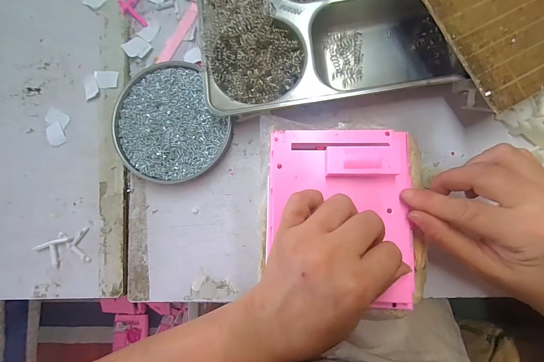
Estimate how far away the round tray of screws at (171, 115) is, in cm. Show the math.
Opposite edges: (172, 60), (171, 184)
Real size ~ 14.1 cm
Size in the image = sqrt((172 - 171)**2 + (184 - 60)**2) = 124 px
Focal length ~ 270 px
Depth = focal length * real size / size in the image = 270 * 14.1 / 124 = 30.7 cm
